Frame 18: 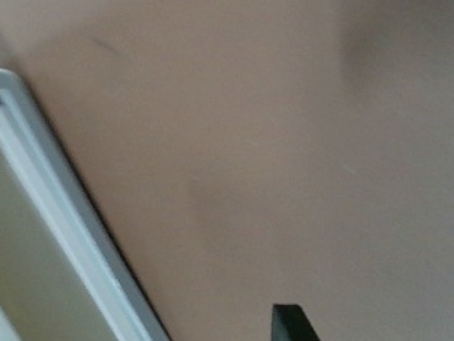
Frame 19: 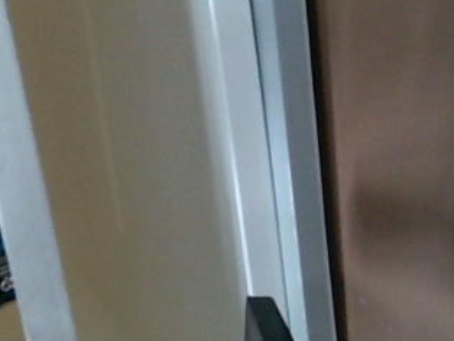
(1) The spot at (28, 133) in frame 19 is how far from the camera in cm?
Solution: 12.5 centimetres.
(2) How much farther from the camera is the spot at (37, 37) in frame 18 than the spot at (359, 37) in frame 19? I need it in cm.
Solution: 14.0 centimetres.
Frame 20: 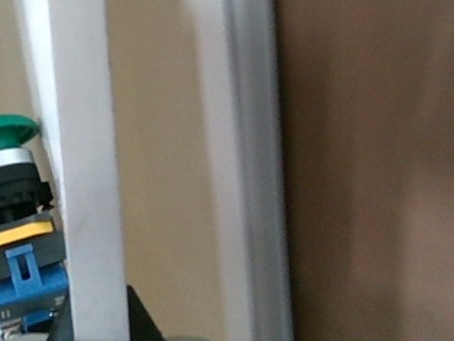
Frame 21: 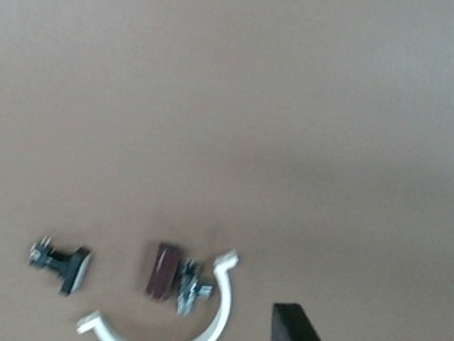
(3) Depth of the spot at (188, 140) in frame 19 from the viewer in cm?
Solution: 18.7 centimetres.
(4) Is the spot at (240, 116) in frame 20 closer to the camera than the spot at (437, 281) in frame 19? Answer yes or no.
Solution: No.
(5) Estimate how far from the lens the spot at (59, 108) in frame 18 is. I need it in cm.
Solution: 31.2 centimetres.
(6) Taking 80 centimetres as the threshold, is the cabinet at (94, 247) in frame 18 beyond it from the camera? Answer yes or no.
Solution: No.
